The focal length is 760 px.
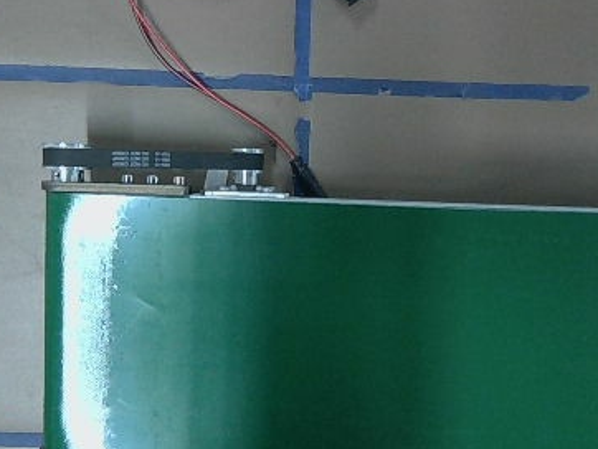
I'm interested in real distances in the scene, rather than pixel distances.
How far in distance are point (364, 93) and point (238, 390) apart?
20.4 centimetres

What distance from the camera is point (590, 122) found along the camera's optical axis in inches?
19.96

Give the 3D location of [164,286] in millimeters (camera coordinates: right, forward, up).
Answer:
(-75, 425, -35)

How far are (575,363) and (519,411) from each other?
0.139 ft

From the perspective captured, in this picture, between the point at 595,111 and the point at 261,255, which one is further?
the point at 595,111

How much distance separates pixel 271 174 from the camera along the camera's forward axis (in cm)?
49.6

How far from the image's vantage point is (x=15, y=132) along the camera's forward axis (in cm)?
48.4

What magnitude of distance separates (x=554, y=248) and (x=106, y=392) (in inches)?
10.46

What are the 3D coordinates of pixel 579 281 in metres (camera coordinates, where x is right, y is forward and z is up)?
(0.159, 0.441, -0.032)

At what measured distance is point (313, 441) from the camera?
1.442ft

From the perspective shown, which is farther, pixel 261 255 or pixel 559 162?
pixel 559 162

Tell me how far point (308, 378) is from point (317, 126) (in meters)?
0.16

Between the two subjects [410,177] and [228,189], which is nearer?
[228,189]

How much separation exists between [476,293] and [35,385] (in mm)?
291

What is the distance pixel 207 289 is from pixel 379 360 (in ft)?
0.35

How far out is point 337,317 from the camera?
43.3 cm

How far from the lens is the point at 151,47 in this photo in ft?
1.58

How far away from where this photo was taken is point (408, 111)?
498mm

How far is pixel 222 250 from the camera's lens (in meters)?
0.42

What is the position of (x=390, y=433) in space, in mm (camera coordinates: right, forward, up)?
(53, 442, -120)

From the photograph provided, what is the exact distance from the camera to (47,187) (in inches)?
16.35
